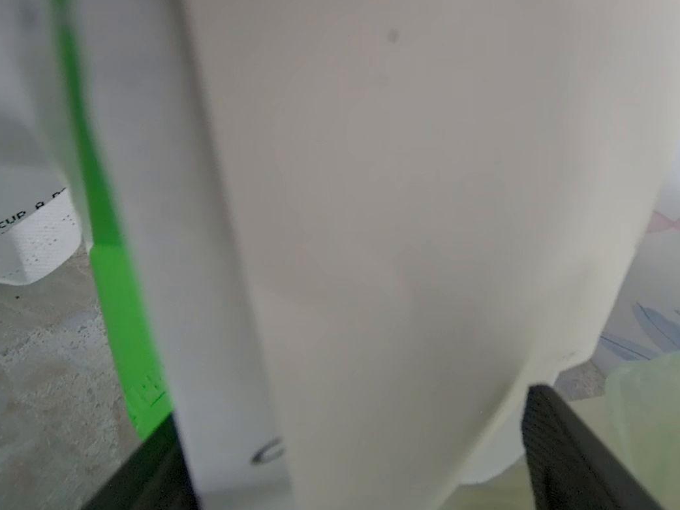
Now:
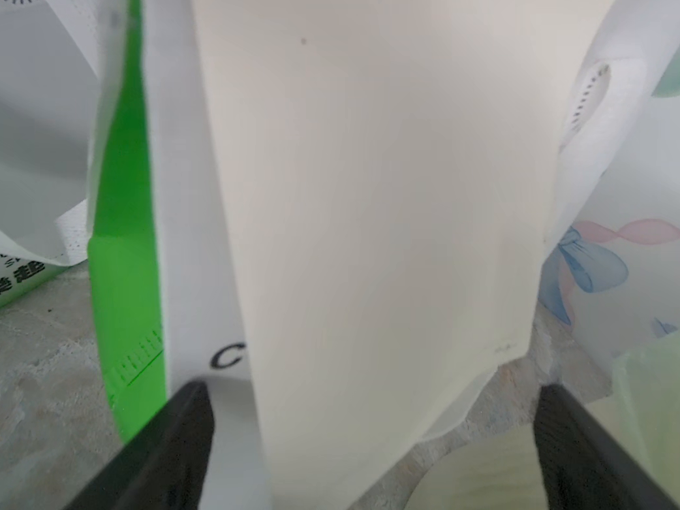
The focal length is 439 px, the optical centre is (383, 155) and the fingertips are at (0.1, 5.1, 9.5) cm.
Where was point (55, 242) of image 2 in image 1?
[9, 257]
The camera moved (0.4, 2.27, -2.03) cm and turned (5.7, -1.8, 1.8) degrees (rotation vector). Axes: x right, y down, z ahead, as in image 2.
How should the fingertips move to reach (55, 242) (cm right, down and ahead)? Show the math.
Match in image 1: (9, 257)
Lens distortion: small
Without the rotation = (9, 257) rotated by (-5.7, 1.8, -1.8) degrees = (26, 313)
Parallax in y = 313 − 242 = 71 px
Pixels from centre = 313 − 155 = 158 px
Depth = (focal length × move down − pixels from centre × move ahead) ÷ parallax = (439 × 2.27 − 158 × (-2.03)) ÷ 71 = (996.53 − (-320.74)) ÷ 71 = 1317.27 ÷ 71 = 18.6 cm
Right of the camera ≈ -13.9 cm
Down from the camera ≈ 3.4 cm
From the fingertips = (right, down, depth) − fingertips = (-13.9, 3.4, 18.6) − (0.1, 5.1, 9.5) = (-14.0, -1.7, 9.1) cm
Would the fingertips close on that exact spot? no
